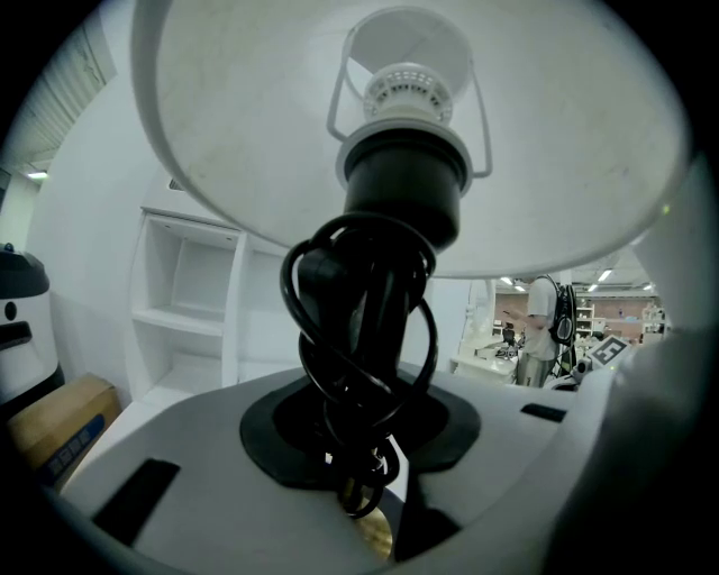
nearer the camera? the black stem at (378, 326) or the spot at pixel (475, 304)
black stem at (378, 326)
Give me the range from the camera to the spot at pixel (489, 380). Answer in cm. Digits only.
89.7
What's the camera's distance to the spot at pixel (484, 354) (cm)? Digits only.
112.1
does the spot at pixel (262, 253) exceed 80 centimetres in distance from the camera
No
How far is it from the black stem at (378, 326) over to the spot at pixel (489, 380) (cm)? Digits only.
135.2
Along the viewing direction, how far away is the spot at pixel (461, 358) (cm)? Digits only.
113.3
